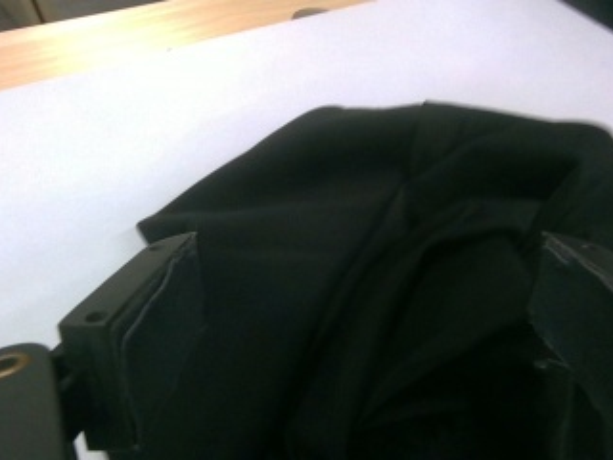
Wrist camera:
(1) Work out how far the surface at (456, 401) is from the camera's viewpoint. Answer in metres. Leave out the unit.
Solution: 0.159
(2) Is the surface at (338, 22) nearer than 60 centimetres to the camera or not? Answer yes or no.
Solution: yes
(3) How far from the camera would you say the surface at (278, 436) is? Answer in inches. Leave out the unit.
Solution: 6.3
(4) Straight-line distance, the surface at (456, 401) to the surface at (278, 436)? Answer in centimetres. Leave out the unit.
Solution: 7.0
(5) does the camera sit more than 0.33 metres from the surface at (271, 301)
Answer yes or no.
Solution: no
